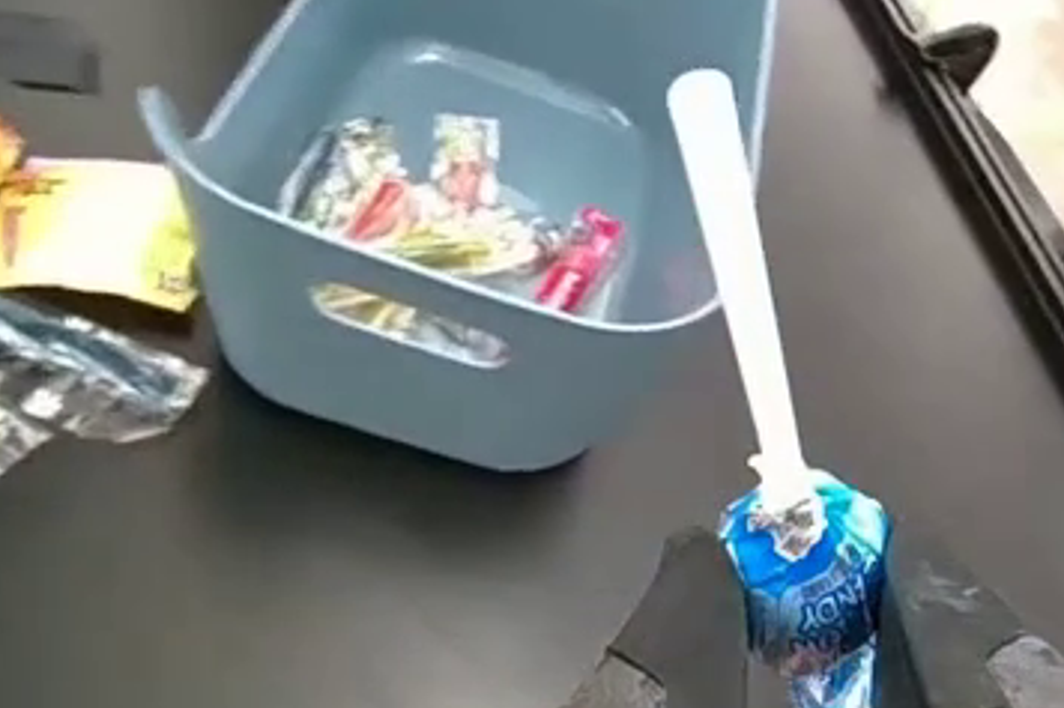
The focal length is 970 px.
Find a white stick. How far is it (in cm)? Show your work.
Location: (706, 118)
Edge pixels: (694, 71), (794, 502)
Apparent size = sqrt((794 - 694)**2 + (502 - 71)**2) = 442 px
True size ~ 4.5 cm
Distance = focal length * true size / apparent size = 970 * 4.5 / 442 = 9.9 cm
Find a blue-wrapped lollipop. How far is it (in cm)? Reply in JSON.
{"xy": [805, 530], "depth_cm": 10.1}
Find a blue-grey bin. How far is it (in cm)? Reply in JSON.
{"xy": [458, 16], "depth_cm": 49.1}
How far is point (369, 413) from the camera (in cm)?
34.9
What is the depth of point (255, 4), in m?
0.493
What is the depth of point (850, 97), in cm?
63.4
